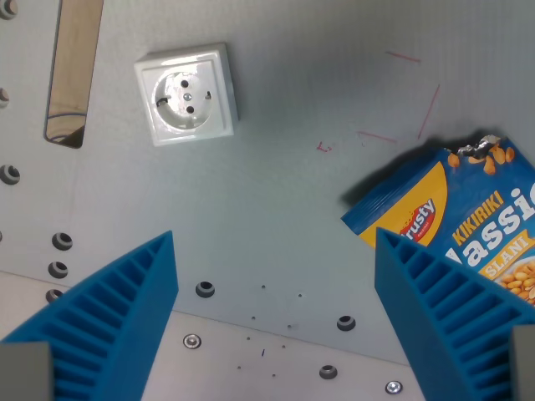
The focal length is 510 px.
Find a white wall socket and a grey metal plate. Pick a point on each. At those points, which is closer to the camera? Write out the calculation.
White wall socket: at (186, 89), depth ≈ 37.1 cm
Grey metal plate: at (249, 200), depth ≈ 44.3 cm
Depths: 37.1 < 44.3
Closer to the camera: white wall socket
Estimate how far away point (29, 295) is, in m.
0.48
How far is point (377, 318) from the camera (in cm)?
49.0
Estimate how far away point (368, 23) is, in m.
0.39
